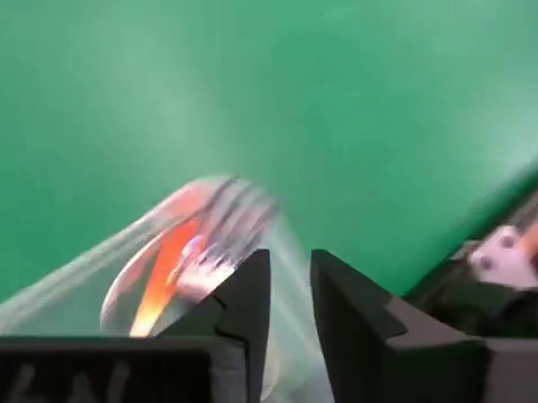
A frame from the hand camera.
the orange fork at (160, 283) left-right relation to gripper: left
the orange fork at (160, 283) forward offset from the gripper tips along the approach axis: 7.5cm
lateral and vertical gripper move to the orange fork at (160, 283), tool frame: left: 6.4cm, then down: 5.5cm
